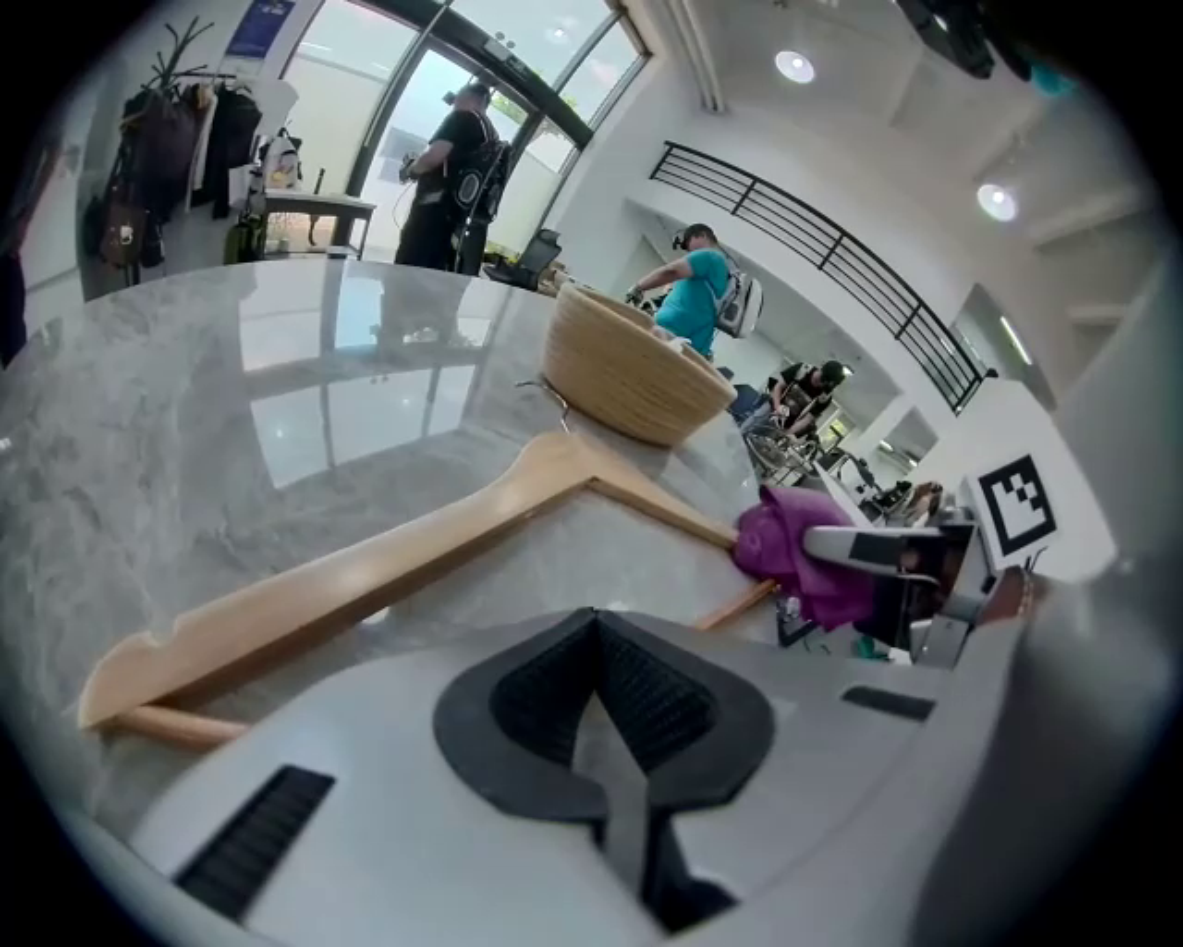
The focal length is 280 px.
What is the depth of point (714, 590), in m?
0.170
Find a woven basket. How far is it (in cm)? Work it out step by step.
Position in the image: (629, 372)
Edge pixels: (605, 426), (654, 328)
Size in pixels = sqrt((654 - 605)^2 + (426 - 328)^2) = 110 px
Actual size: about 9.6 cm
Depth = focal length * actual size / size in pixels = 280 * 9.6 / 110 = 24.4 cm
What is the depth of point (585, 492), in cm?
17.4
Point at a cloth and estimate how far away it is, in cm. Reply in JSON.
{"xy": [795, 546], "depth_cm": 19.4}
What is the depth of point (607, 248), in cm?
418.4
